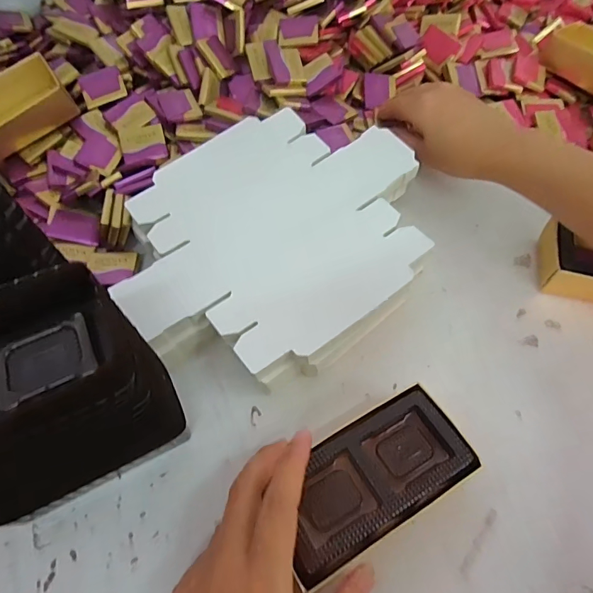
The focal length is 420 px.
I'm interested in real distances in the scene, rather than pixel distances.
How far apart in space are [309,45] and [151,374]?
0.354 metres

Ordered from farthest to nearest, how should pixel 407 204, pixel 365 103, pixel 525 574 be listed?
pixel 365 103, pixel 407 204, pixel 525 574

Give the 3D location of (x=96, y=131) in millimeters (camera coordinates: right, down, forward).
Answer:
(-181, -149, 384)

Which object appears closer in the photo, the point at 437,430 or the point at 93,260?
the point at 437,430

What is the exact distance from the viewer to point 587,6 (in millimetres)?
484

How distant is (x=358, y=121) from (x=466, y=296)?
0.678 feet

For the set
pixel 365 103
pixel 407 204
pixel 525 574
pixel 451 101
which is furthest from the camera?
pixel 365 103

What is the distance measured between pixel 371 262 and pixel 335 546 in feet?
0.573

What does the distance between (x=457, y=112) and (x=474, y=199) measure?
83 mm

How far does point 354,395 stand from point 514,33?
1.440ft

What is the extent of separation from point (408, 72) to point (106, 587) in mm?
480

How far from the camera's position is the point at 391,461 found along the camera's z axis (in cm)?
24.0

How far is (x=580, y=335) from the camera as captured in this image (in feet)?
1.000

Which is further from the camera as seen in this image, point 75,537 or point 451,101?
point 451,101

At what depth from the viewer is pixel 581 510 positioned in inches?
9.75

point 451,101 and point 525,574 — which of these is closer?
point 525,574

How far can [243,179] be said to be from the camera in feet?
1.089

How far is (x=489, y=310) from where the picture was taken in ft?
1.050

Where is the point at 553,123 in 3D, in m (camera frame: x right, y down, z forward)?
(0.235, -0.159, 0.388)

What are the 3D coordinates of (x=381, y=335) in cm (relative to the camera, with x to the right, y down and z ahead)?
(6.2, 2.8, 30.8)

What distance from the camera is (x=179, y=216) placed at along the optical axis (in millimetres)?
319

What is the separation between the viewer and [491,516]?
0.249 metres

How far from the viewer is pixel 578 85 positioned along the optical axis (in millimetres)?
422
